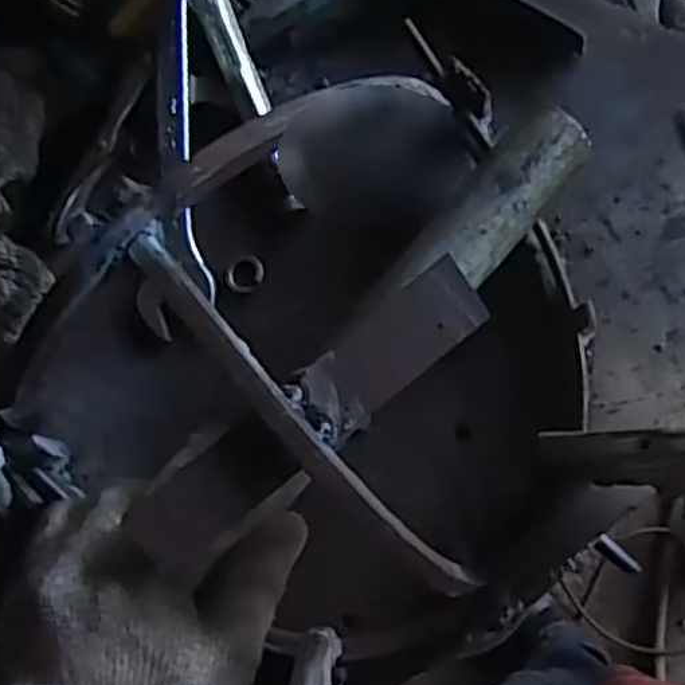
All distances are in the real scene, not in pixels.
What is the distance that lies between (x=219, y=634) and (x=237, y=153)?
6.93 inches

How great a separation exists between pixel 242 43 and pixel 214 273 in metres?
0.11

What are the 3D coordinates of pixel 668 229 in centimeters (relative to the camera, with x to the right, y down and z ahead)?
(14.0, -4.9, 36.4)

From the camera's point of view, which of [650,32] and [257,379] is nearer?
[257,379]

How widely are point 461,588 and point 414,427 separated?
0.09 m

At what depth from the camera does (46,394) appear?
0.42m

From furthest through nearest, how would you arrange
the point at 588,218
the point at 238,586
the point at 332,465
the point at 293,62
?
1. the point at 293,62
2. the point at 588,218
3. the point at 238,586
4. the point at 332,465

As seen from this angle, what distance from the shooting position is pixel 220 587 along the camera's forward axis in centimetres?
32.8

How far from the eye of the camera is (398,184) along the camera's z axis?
0.39 metres

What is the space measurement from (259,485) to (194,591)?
0.241 ft

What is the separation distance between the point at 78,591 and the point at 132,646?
0.093 ft

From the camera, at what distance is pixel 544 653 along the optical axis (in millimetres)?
1014

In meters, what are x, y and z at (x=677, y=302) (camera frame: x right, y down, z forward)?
(0.143, -0.017, 0.358)

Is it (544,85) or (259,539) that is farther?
(544,85)

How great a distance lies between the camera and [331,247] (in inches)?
15.53

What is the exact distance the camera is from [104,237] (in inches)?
11.28

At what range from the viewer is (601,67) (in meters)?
0.38

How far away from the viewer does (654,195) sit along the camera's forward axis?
367 millimetres

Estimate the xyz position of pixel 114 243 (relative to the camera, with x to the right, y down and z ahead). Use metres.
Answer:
(-0.076, -0.033, 0.285)

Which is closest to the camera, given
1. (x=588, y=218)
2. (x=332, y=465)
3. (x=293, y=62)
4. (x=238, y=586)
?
(x=332, y=465)

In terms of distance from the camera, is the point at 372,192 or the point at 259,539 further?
the point at 372,192

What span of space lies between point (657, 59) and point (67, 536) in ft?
1.05

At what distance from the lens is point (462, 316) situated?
28.1 cm
